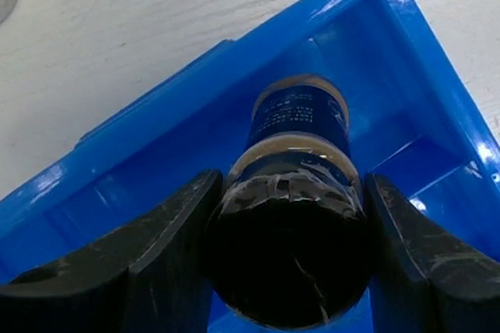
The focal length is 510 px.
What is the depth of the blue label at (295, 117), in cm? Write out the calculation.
Physical size ≈ 3.1 cm
Opposite edges: (255, 114), (345, 121)
Apparent size = √((345 - 255)² + (121 - 114)²) = 90 px
Distance = focal length · physical size / apparent size = 510 · 3.1 / 90 = 17.6 cm
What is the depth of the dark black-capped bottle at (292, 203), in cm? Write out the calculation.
Physical size ≈ 3.6 cm
Opposite edges: (212, 217), (359, 192)
Apparent size = √((359 - 212)² + (217 - 192)²) = 149 px
Distance = focal length · physical size / apparent size = 510 · 3.6 / 149 = 12.3 cm
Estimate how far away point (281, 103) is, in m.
0.176
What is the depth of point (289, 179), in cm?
11.7
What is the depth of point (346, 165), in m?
0.137
